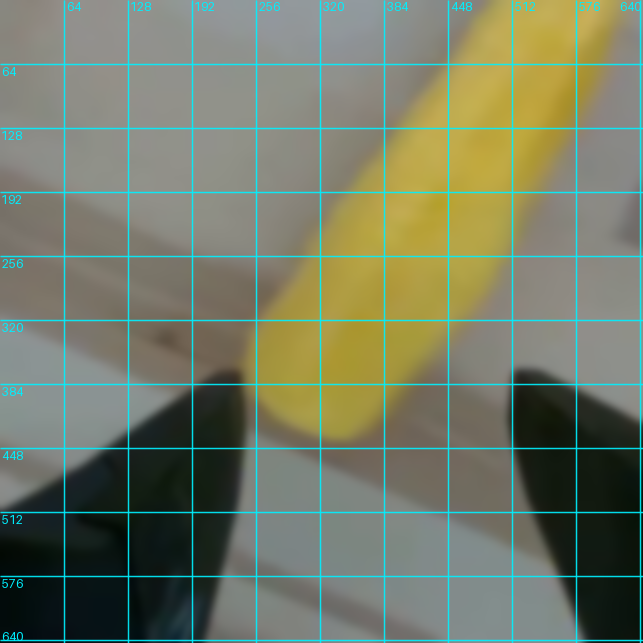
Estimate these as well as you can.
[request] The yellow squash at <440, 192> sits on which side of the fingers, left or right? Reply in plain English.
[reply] To center on the yellow squash at <440, 192>, the arm must translate right.
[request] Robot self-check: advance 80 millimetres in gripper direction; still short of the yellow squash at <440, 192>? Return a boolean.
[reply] false
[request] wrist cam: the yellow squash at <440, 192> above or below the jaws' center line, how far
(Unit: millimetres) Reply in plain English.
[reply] The up/down move of the end effector in its own frame that lines it up with the yellow squash at <440, 192> is 28 millimetres up.
